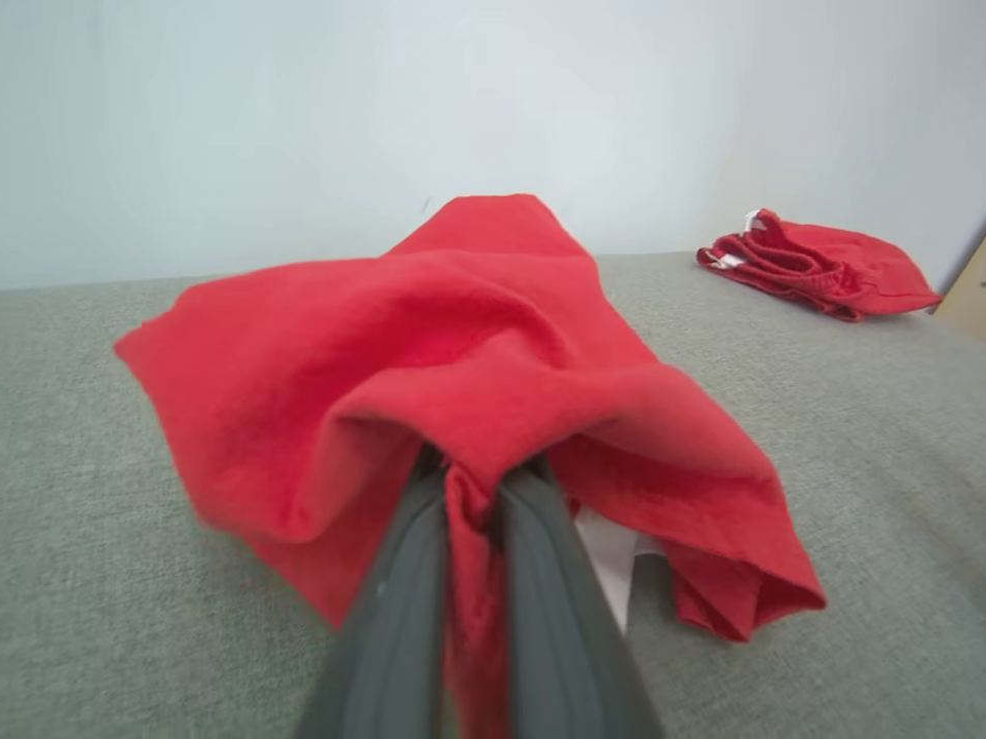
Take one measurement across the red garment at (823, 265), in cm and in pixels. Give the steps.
Real size ≈ 16.7 cm
Edges: (735, 234), (933, 305)
Size in pixels = sqrt((933 - 735)^2 + (305 - 234)^2) = 210 px
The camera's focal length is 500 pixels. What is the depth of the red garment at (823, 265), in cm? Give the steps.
Distance = focal length * real size / size in pixels = 500 * 16.7 / 210 = 39.8 cm
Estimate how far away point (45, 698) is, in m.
0.112
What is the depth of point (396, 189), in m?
0.475
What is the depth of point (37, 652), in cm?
11.9
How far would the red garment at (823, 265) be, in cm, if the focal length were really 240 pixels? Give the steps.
Distance = focal length * real size / size in pixels = 240 * 16.7 / 210 = 19.1 cm
